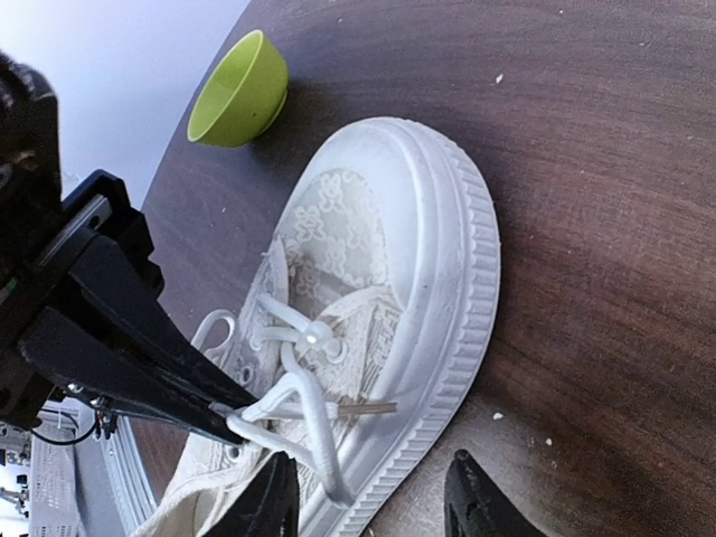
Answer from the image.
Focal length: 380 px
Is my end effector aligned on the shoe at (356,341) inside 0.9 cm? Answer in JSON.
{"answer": false}
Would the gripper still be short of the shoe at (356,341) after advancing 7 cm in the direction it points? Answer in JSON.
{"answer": false}
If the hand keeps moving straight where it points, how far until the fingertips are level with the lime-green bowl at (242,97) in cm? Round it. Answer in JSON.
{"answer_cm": 22}
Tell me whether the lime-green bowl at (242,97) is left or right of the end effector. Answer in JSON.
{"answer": "left"}
